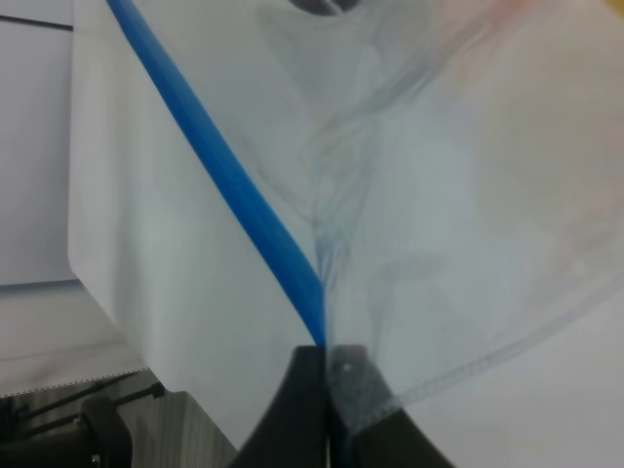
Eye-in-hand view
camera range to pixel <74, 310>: 135.8 centimeters.
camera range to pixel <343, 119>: 37.0 centimeters.
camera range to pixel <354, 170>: 35.7 centimeters.
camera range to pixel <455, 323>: 30.5 centimeters.
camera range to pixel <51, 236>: 93.2 centimeters.
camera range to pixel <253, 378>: 46.3 centimeters.
